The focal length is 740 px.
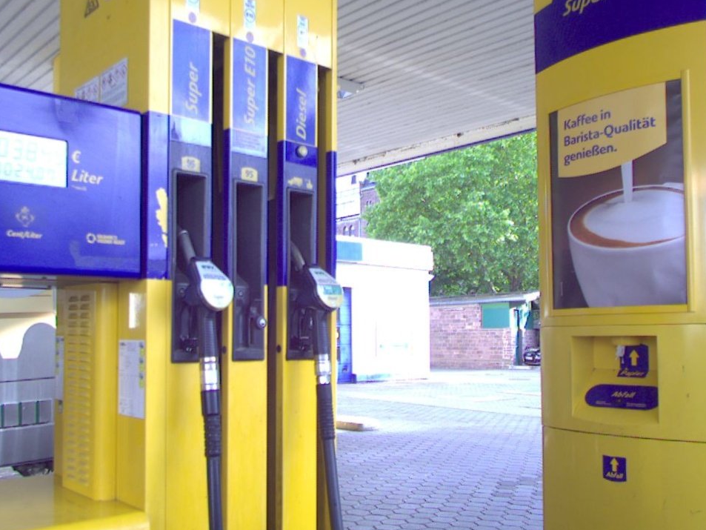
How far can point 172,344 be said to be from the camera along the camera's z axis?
21.1 m

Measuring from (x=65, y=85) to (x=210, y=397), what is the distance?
55.4 feet

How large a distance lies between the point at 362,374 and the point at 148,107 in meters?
22.2

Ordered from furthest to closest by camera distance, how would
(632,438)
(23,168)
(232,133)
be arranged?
(632,438), (232,133), (23,168)

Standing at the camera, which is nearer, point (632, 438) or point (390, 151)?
point (632, 438)

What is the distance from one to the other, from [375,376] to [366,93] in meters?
22.4

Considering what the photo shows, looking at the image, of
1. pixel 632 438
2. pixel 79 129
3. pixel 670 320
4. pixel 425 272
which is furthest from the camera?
pixel 425 272

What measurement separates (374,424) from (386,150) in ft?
16.9

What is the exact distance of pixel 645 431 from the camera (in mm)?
12222

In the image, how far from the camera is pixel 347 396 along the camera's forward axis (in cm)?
1817

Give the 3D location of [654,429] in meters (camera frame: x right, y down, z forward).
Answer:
(4.91, 2.60, 12.44)

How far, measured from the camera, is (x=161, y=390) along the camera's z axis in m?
19.4

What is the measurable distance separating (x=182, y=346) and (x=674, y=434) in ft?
43.5

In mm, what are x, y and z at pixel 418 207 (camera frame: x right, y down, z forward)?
(3620, -3102, 42205)

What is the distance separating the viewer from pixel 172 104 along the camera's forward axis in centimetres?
171

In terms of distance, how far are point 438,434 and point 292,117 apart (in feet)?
30.6

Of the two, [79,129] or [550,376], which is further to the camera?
[550,376]

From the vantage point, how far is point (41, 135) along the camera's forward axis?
4.31 ft

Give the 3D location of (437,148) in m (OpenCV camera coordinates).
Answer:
(1.45, -1.95, 13.25)

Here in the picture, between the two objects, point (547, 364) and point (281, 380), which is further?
point (281, 380)

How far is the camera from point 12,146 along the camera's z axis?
121 centimetres

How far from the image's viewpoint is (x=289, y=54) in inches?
65.1

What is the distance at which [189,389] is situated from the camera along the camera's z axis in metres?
19.1
